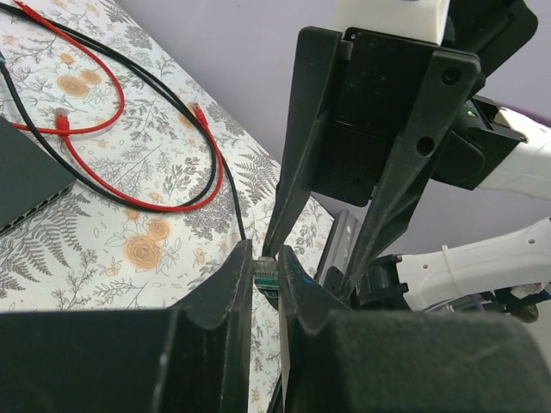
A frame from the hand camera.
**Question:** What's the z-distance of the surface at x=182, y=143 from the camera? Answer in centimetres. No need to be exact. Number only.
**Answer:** 55

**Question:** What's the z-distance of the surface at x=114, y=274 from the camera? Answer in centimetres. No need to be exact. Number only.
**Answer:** 37

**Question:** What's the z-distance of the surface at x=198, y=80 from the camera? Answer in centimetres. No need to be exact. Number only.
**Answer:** 71

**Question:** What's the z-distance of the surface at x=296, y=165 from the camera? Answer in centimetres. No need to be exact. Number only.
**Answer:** 17

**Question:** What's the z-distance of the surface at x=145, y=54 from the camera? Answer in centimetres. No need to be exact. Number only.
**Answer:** 62

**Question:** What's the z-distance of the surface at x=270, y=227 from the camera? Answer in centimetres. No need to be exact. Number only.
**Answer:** 17

